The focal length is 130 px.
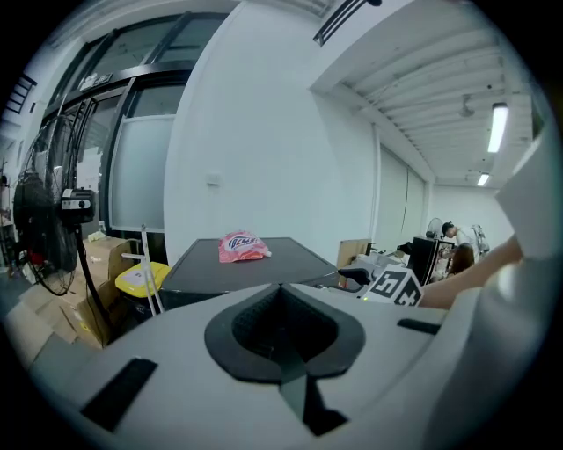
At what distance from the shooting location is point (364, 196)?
1506 millimetres

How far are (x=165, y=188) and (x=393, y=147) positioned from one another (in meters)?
3.269

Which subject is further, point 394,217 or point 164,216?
point 394,217

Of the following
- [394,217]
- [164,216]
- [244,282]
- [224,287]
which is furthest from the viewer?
[394,217]

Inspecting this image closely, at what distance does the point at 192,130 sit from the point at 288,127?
82.2 cm

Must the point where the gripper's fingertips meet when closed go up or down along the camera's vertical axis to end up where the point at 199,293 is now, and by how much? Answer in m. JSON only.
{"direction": "down", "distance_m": 0.135}

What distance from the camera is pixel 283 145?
107.0cm

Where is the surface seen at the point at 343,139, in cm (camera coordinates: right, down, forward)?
(72.2, -93.2, 128.0)

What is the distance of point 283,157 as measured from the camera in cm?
108.9

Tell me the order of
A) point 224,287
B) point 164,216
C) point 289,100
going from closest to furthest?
point 224,287 → point 164,216 → point 289,100

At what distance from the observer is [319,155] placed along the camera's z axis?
1.201m

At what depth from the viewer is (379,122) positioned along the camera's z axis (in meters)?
1.411

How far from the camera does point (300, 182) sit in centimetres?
117.4

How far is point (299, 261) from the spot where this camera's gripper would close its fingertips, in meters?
0.443

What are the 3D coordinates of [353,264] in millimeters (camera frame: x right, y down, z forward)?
(885, 520, 1441)

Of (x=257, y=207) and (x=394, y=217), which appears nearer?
(x=257, y=207)

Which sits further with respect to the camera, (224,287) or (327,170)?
(327,170)

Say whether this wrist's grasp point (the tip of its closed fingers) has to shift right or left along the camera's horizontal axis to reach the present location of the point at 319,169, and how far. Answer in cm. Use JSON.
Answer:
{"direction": "right", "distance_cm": 38.4}

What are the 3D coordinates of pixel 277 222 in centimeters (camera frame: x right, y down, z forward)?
(-2.1, 1.4, 115.9)

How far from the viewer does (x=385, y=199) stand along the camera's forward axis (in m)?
1.941

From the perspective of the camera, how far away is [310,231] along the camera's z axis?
1.286 metres

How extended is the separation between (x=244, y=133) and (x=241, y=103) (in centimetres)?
29.8

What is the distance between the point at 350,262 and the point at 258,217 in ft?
4.124

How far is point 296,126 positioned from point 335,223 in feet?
3.505

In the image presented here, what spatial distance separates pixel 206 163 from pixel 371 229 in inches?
80.18

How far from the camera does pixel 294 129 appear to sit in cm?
107.7

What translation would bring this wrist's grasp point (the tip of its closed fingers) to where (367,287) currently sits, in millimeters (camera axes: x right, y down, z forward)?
(176, 87, 122)
